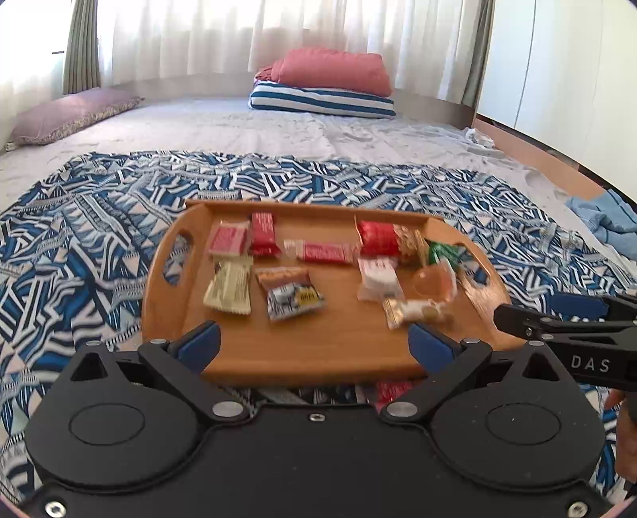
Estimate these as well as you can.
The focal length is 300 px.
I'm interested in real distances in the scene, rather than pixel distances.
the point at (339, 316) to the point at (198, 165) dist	444 millimeters
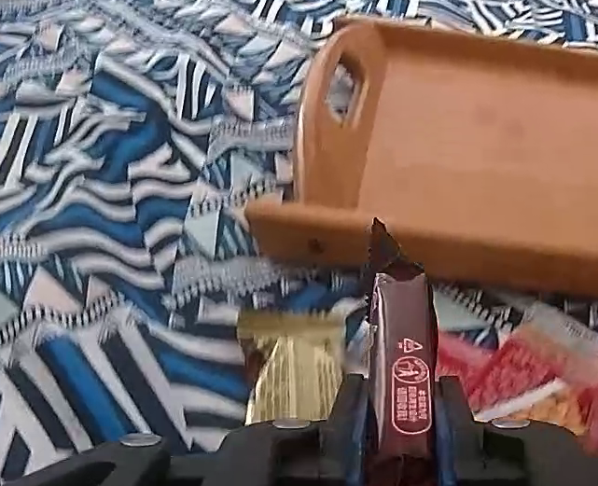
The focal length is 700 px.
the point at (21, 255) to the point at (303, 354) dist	129 millimeters
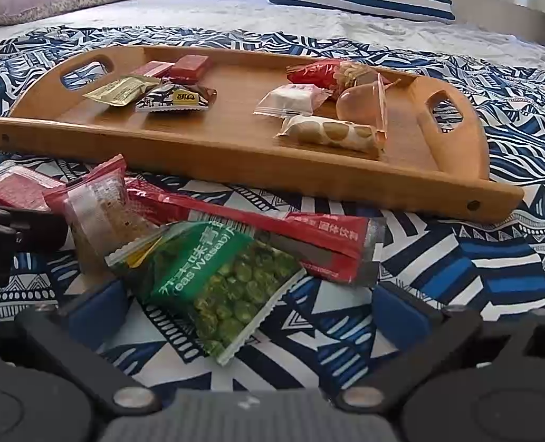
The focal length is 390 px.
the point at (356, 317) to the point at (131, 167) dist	165 millimeters
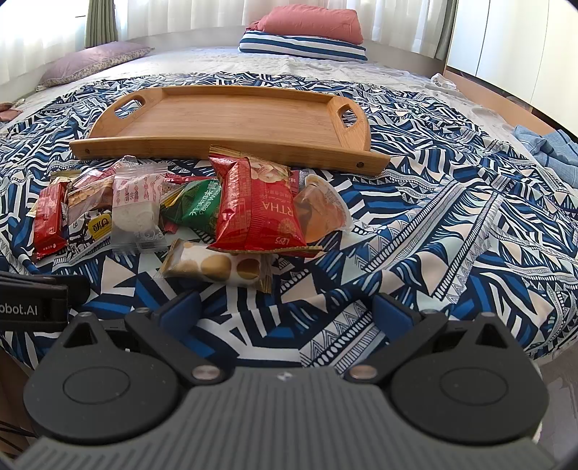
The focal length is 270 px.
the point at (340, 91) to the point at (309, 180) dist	449 millimeters
